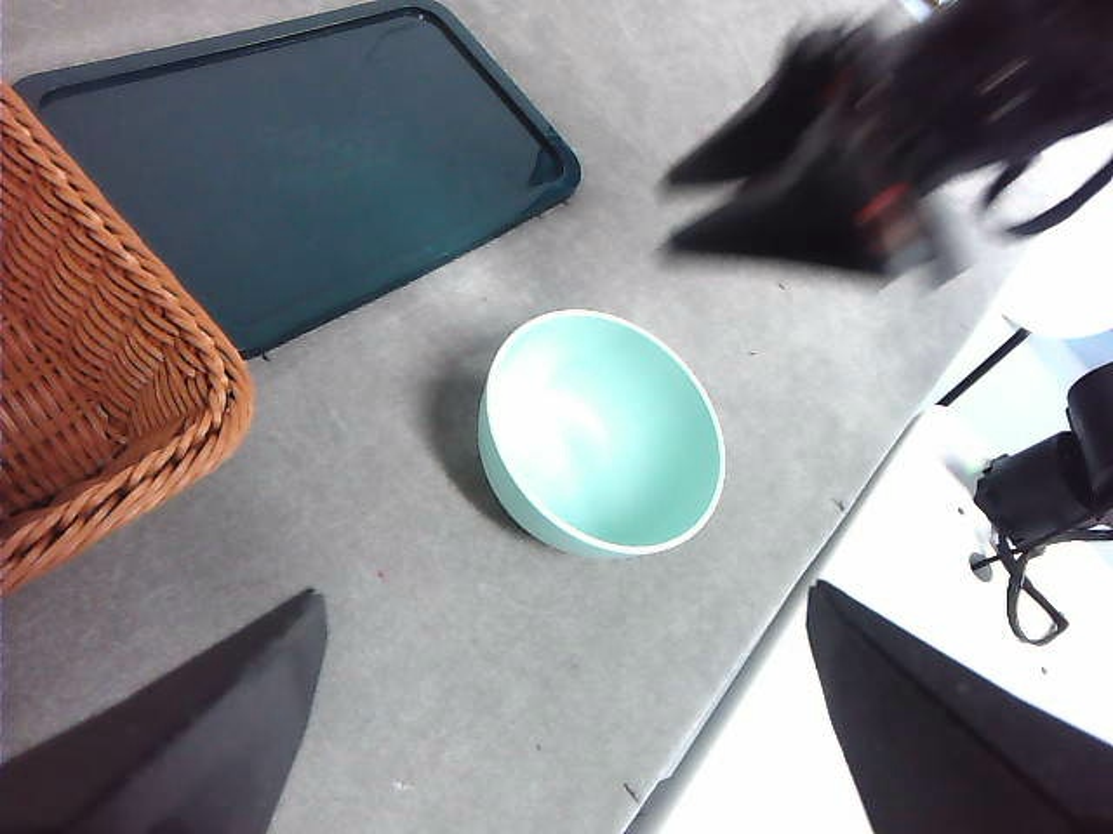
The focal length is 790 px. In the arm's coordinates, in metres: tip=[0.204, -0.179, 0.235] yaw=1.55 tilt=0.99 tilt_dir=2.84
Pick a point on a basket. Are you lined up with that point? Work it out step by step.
Basket: at (87, 365)
Spot straight below the gripper: (348, 801)
Error right in the picture ~ -0.123 m
Error up in the picture ~ 0.140 m
Picture right, in the arm's axes = (cos(yaw), sin(yaw)) = (cos(1.55), sin(1.55)) = (0.021, 1.000)
Picture up, in the arm's axes = (-sin(yaw), cos(yaw)) = (-1.000, 0.021)
Move = error right * picture right + error up * picture up = -0.123 * (0.021, 1.000) + 0.140 * (-1.000, 0.021) = (-0.143, -0.120) m
Target = tip + move = (0.204, -0.179) + (-0.143, -0.120) = (0.061, -0.299) m
Distance to move = sqrt((-0.143)**2 + (-0.120)**2) = 0.187 m
Lined up (within 0.02 m)? 0.187 >= 0.02, so no
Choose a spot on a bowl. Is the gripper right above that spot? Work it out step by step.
Bowl: at (600, 431)
Spot straight below the gripper: (348, 801)
Error right in the picture ~ 0.106 m
Error up in the picture ~ 0.183 m
Picture right, in the arm's axes = (cos(yaw), sin(yaw)) = (cos(1.55), sin(1.55)) = (0.021, 1.000)
Picture up, in the arm's axes = (-sin(yaw), cos(yaw)) = (-1.000, 0.021)
Move = error right * picture right + error up * picture up = 0.106 * (0.021, 1.000) + 0.183 * (-1.000, 0.021) = (-0.181, 0.110) m
Target = tip + move = (0.204, -0.179) + (-0.181, 0.110) = (0.023, -0.069) m
Distance to move = sqrt((-0.181)**2 + 0.110**2) = 0.212 m
Lined up (within 0.02 m)? 0.212 >= 0.02, so no
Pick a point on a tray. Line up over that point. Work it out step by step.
Tray: at (296, 157)
Spot straight below the gripper: (348, 801)
Error right in the picture ~ -0.073 m
Error up in the picture ~ 0.295 m
Picture right, in the arm's axes = (cos(yaw), sin(yaw)) = (cos(1.55), sin(1.55)) = (0.021, 1.000)
Picture up, in the arm's axes = (-sin(yaw), cos(yaw)) = (-1.000, 0.021)
Move = error right * picture right + error up * picture up = -0.073 * (0.021, 1.000) + 0.295 * (-1.000, 0.021) = (-0.297, -0.067) m
Target = tip + move = (0.204, -0.179) + (-0.297, -0.067) = (-0.093, -0.246) m
Distance to move = sqrt((-0.297)**2 + (-0.067)**2) = 0.304 m
Lined up to begin with (within 0.02 m)? 0.304 >= 0.02, so no
